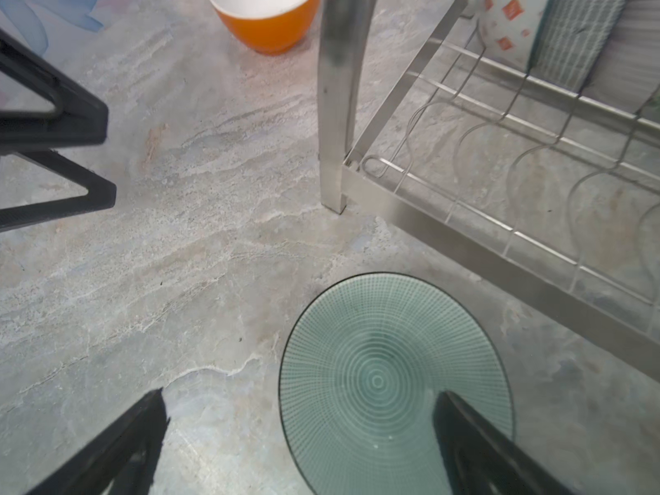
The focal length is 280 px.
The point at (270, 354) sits 201 mm from the camera.
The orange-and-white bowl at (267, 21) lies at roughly 248 mm from the camera.
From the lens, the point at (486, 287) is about 220 mm away.
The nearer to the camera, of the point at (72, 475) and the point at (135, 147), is the point at (72, 475).
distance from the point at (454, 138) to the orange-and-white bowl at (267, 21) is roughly 198 mm
